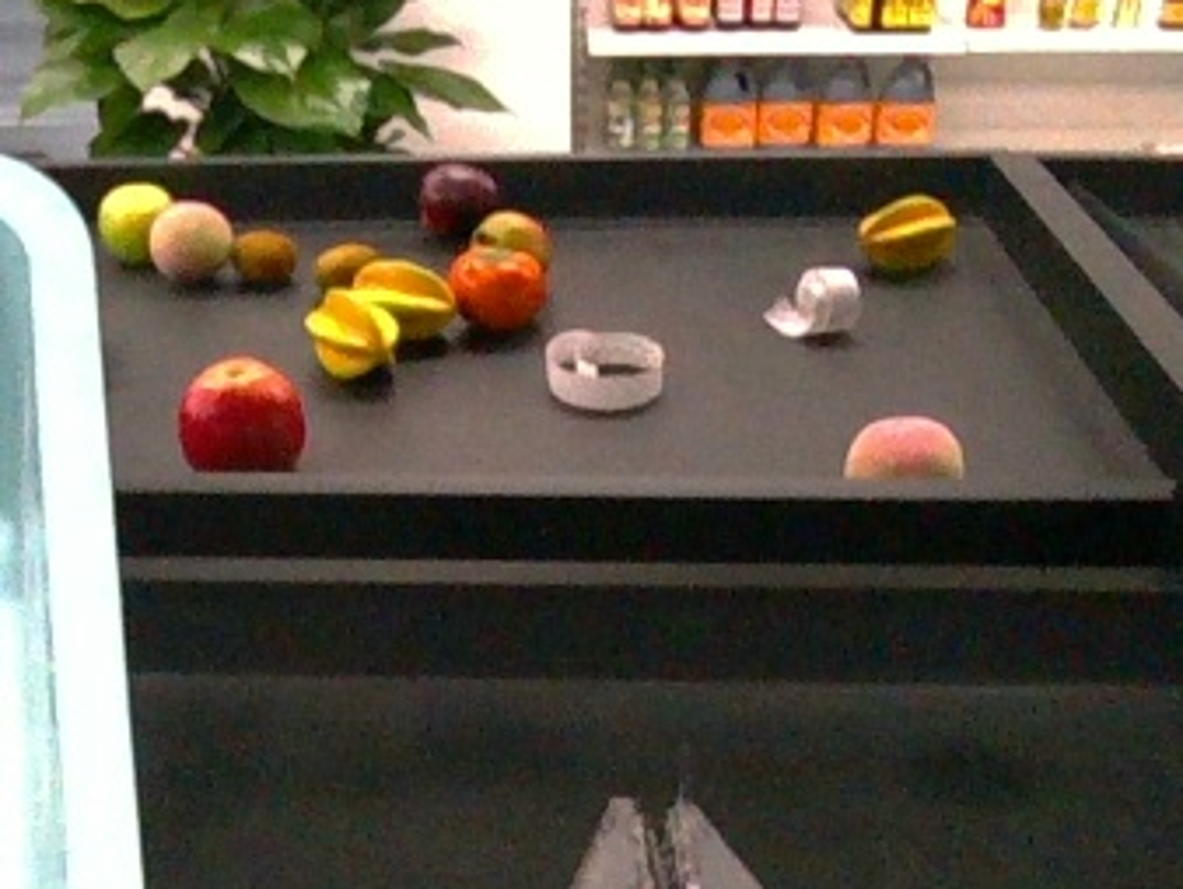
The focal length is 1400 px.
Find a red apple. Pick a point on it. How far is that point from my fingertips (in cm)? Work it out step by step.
Where the fingertips would meet: at (616, 838), depth ≈ 10.0 cm
Red apple: at (243, 421), depth ≈ 100.5 cm
Ahead = object depth - fingertip depth = 100.5 - 10.0 = 90.5 cm
Right of the fingertips ≈ -19.8 cm
Down from the fingertips ≈ -9.7 cm
Straight-line distance = √(ahead² + right² + down²) = √(90.5² + (-19.8)² + (-9.7)²) = 93.1 cm
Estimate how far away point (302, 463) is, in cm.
105.8
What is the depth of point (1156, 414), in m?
1.035
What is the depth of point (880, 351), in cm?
119.2
